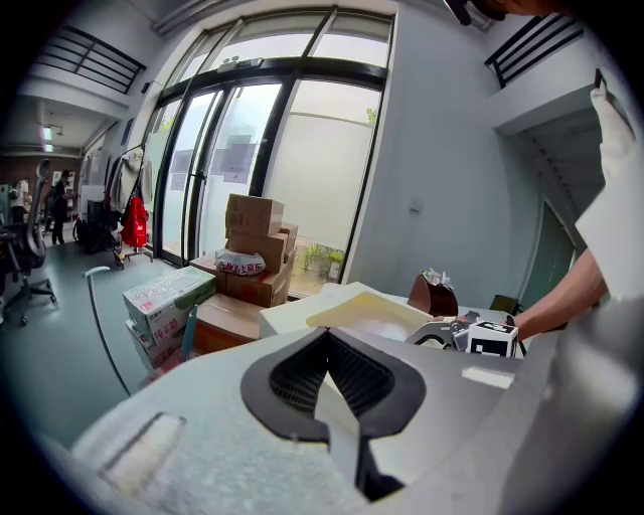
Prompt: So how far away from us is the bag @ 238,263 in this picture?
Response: 60.8 centimetres

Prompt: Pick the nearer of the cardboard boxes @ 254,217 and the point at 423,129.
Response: The cardboard boxes @ 254,217

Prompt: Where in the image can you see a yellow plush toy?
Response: Can't see any yellow plush toy

